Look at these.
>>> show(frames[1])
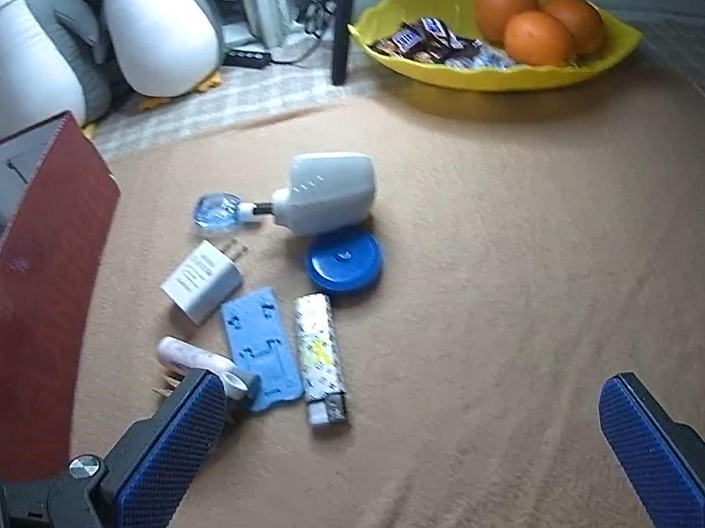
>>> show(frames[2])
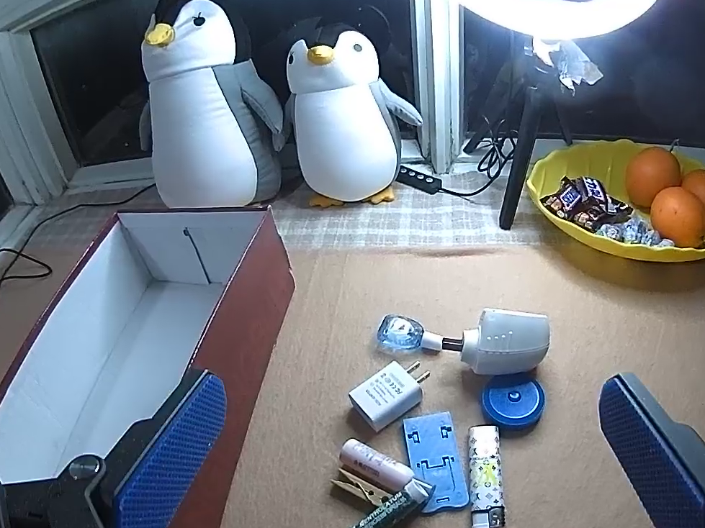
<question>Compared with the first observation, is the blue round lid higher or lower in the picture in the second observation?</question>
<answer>lower</answer>
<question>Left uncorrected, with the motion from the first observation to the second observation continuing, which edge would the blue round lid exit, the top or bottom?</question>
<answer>bottom</answer>
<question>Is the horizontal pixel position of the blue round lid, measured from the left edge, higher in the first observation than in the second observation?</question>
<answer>no</answer>
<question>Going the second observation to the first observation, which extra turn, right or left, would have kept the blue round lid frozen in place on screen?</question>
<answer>left</answer>
